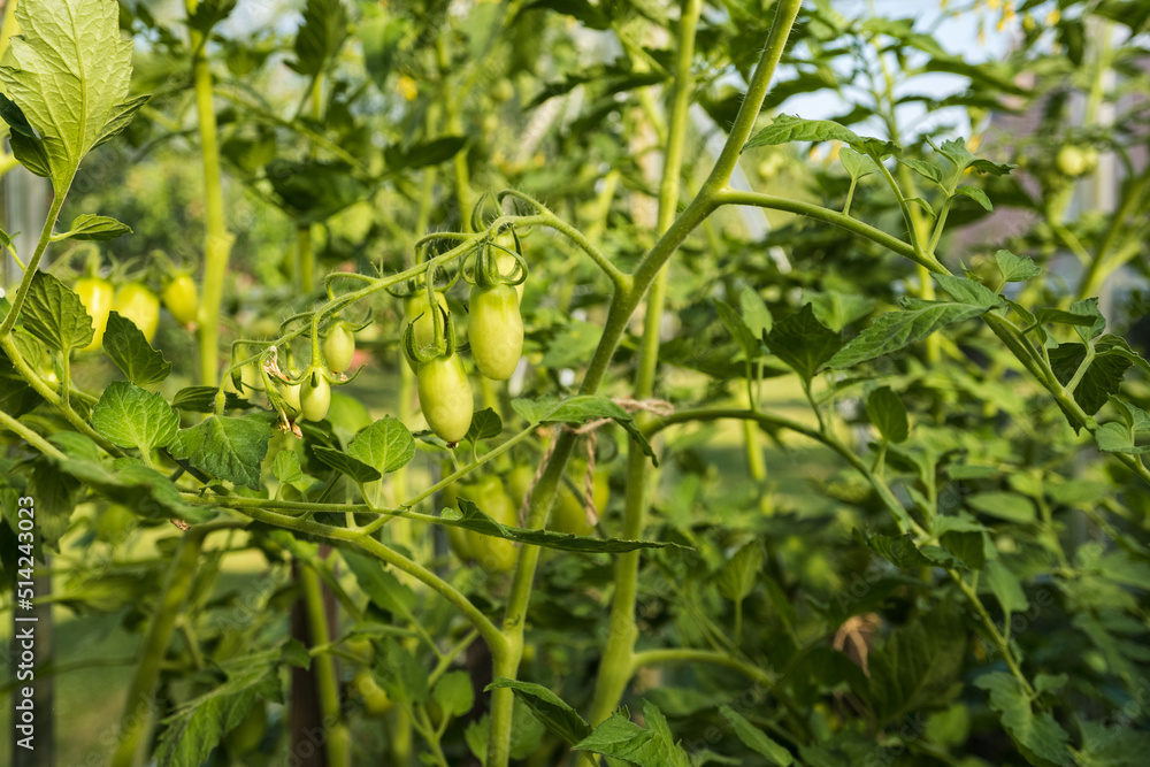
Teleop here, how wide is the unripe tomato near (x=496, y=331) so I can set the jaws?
About 0.031 meters, judging by the image.
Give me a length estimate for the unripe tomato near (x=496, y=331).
It's 0.052 meters long.
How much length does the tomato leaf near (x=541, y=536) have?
Probably 0.140 meters.
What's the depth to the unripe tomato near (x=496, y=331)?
The camera is 0.624 meters from the unripe tomato near (x=496, y=331).
